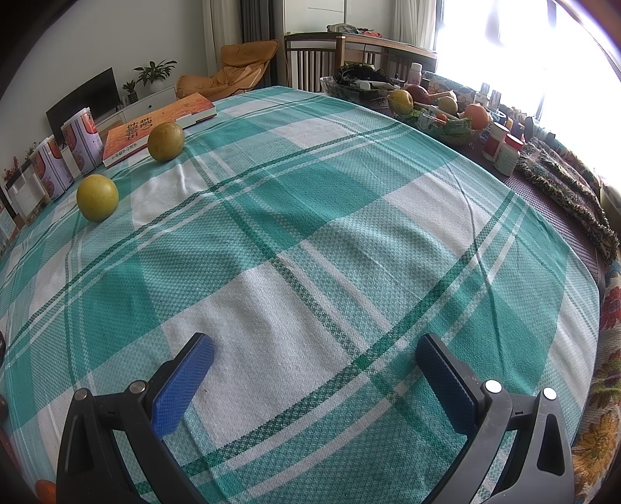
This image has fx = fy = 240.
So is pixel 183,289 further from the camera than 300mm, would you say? No.
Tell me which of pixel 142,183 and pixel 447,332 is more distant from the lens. Pixel 142,183.
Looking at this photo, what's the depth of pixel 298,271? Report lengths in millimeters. That's 135mm.
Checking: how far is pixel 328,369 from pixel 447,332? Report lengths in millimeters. Straight line: 66mm.
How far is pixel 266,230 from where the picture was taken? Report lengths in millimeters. The depth is 155mm.
